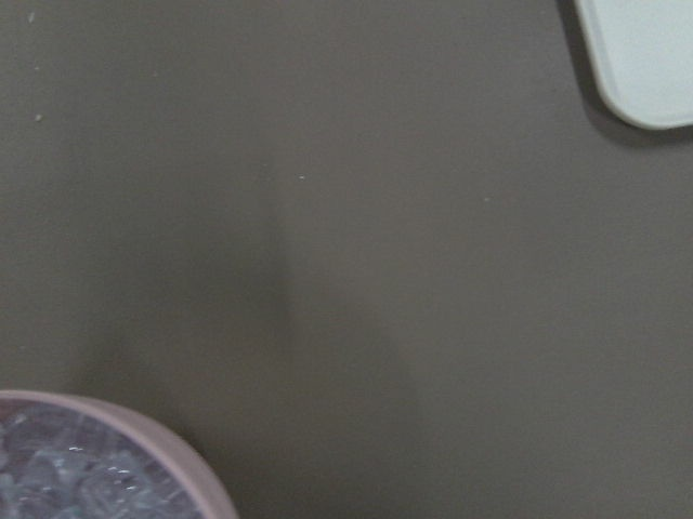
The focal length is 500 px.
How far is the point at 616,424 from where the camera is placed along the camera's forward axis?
287mm

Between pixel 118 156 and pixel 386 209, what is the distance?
0.174 meters

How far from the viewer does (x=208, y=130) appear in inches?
12.60

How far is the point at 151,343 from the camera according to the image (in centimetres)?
30.7

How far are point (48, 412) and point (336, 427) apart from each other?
149mm

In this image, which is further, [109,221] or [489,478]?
[109,221]

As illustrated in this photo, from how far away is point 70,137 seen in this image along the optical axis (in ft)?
1.064

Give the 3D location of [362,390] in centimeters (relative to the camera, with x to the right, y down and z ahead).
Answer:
(0.9, 7.6, 29.7)

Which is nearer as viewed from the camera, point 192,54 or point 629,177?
point 629,177

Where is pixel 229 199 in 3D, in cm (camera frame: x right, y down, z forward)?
(-7.4, -3.9, 31.4)

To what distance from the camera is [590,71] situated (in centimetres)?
31.1

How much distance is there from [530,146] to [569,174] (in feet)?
0.095

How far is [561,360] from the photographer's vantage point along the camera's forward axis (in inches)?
11.52

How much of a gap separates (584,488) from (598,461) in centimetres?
1.7

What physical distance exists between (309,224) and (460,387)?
0.133 m

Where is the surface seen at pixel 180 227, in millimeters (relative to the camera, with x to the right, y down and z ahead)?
(-104, -22, 314)

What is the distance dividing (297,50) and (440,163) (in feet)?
0.386

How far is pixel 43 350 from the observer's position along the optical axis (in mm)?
310

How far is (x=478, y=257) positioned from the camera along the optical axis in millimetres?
302

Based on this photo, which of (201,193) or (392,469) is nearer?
(392,469)

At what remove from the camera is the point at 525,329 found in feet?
0.971
